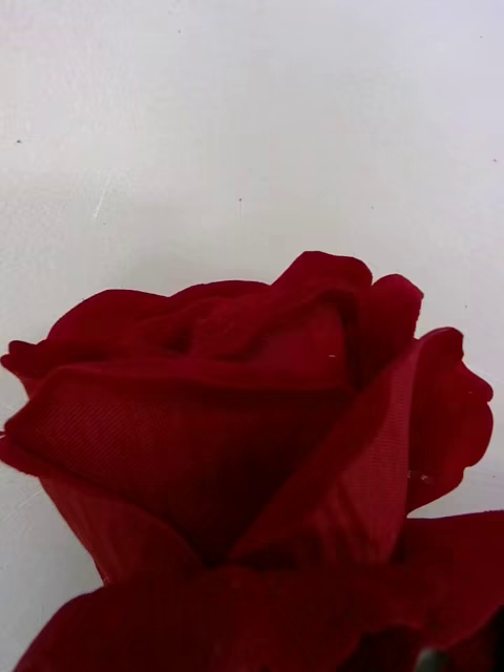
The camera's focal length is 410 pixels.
The spot at pixel (464, 104) and the spot at pixel (191, 2): which one is nearer to the camera?
Answer:
the spot at pixel (191, 2)
Is the spot at pixel (66, 3) more distant from the camera than 8 cm? (Y/N)
Answer:
Y
Judging by depth only, is the spot at pixel (198, 1) nearer to the viewer than the spot at pixel (417, 4)? (Y/N)
Answer:
Y
